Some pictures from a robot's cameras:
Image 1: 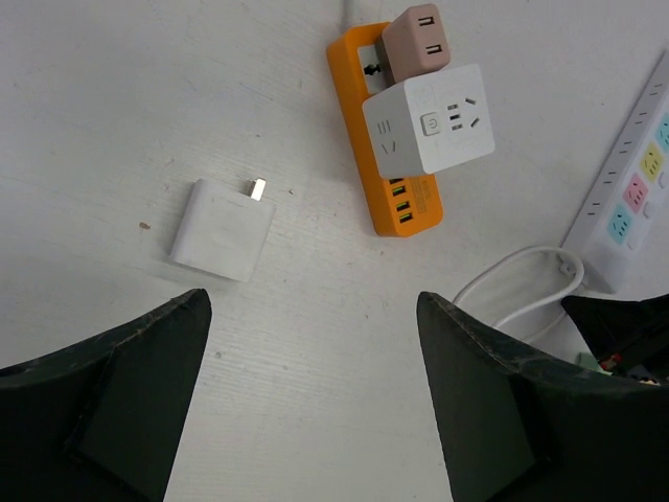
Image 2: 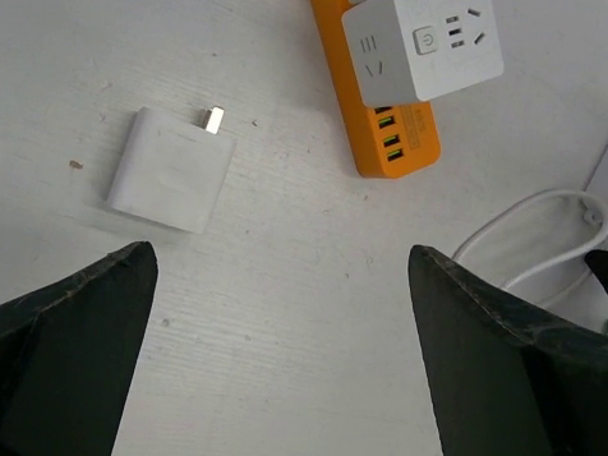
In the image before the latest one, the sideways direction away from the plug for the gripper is right.
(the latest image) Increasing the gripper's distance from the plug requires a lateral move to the right.
